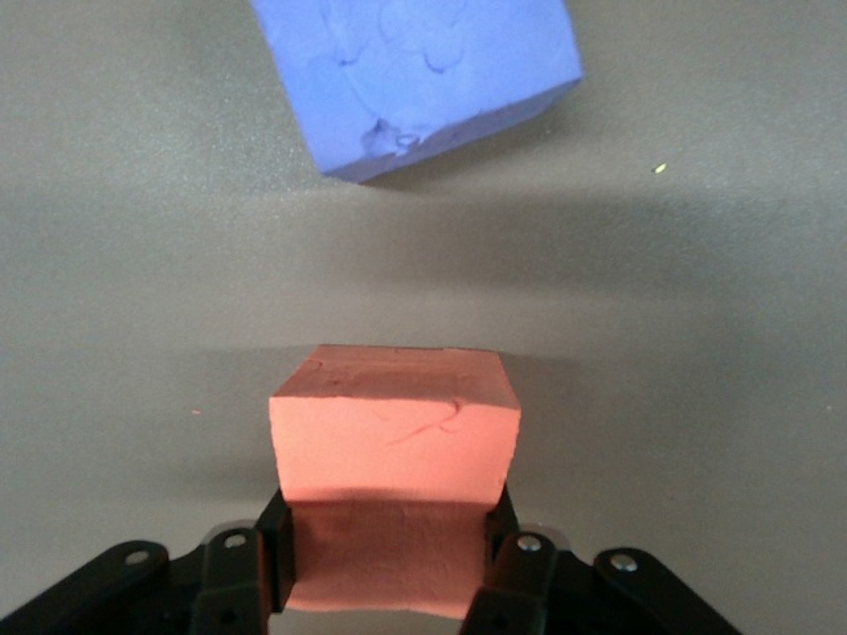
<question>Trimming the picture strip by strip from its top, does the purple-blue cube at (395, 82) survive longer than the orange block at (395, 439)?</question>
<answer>No</answer>
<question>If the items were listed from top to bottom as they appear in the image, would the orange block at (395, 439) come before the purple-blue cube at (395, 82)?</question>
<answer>No</answer>
